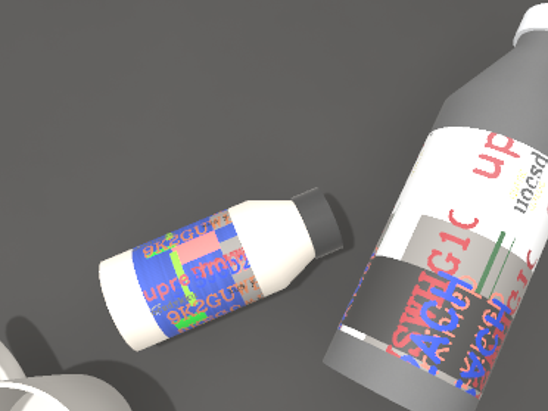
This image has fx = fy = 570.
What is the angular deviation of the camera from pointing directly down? 11°
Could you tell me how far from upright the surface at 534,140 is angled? 84°
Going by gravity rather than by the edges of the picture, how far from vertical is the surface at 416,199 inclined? 31°
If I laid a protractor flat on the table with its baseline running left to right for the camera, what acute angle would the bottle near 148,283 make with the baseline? 23°
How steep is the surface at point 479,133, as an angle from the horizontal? 31°
